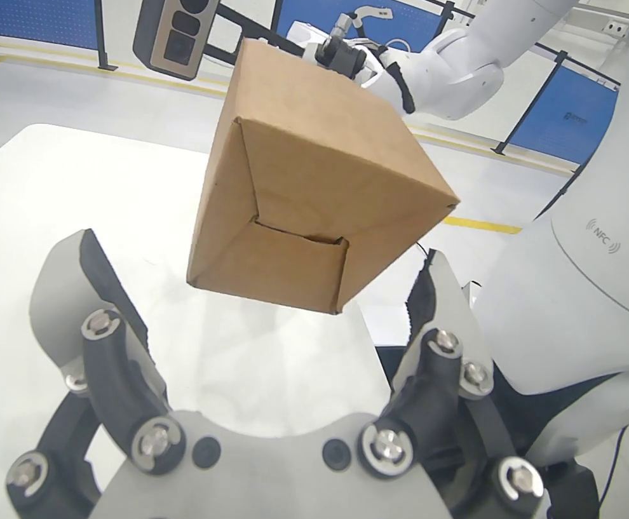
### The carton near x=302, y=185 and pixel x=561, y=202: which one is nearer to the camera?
The carton near x=302, y=185 is nearer.

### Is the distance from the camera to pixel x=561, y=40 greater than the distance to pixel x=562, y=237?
Yes

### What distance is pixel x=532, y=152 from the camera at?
About 13.3 feet.

